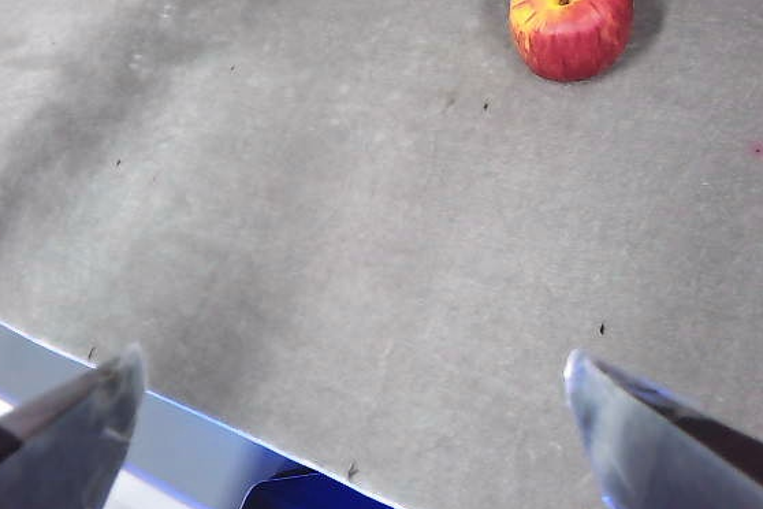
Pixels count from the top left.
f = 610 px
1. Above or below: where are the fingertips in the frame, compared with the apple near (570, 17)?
In the frame, the fingertips are below the apple near (570, 17).
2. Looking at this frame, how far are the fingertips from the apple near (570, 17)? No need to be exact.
The apple near (570, 17) is 0.29 m away.
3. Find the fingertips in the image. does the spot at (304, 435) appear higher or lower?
The spot at (304, 435) is lower in the image.
